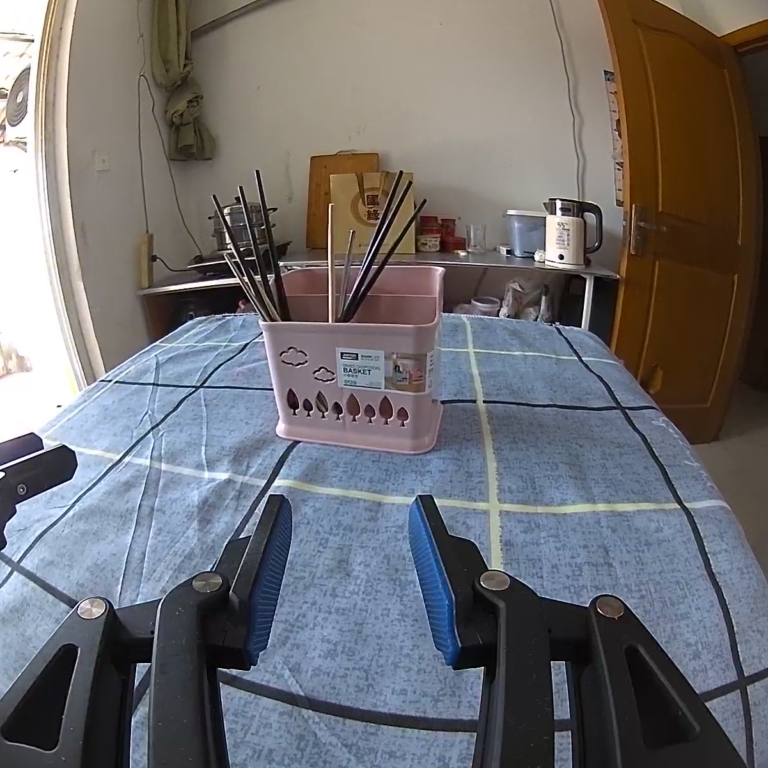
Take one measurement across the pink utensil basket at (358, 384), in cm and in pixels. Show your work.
Real span ≈ 14.1 cm
Opposite edges: (267, 357), (438, 360)
Span in pixels = √((438 - 267)² + (360 - 357)²) = 171 px
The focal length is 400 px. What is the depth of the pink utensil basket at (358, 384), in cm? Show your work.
Depth = focal length · real span / span in pixels = 400 · 14.1 / 171 = 33.0 cm
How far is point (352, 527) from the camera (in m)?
0.25
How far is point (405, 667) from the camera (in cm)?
16.2
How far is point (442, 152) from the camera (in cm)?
137.8
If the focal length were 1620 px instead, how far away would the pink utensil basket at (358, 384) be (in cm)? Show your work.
Depth = focal length · real span / span in pixels = 1620 · 14.1 / 171 = 133.6 cm
